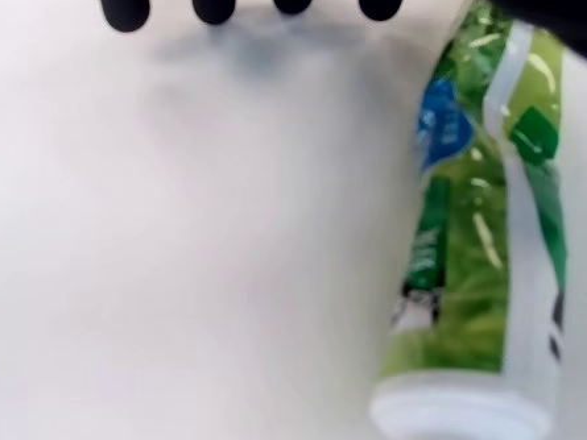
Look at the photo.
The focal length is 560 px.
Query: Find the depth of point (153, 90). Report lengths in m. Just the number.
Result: 0.150
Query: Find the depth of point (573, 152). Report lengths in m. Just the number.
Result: 0.146
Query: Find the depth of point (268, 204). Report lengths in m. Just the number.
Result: 0.136
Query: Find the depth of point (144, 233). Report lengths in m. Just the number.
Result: 0.131
